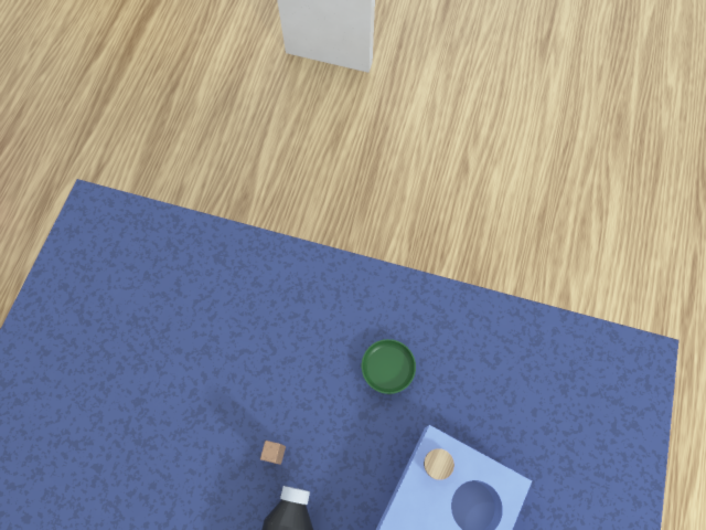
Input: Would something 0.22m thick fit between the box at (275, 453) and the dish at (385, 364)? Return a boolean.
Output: False
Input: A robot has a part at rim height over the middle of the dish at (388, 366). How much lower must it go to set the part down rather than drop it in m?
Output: 0.01
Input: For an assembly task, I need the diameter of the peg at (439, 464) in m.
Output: 0.03
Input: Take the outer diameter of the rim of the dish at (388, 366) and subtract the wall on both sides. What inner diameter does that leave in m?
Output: 0.06
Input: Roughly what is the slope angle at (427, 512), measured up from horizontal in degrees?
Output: 0
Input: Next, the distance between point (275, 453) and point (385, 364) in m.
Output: 0.17
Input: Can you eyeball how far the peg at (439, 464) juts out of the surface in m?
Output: 0.01
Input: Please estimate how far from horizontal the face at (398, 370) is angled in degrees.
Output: 0
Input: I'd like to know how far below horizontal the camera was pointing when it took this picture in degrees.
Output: 70
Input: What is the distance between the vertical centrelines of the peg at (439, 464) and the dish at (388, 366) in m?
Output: 0.12
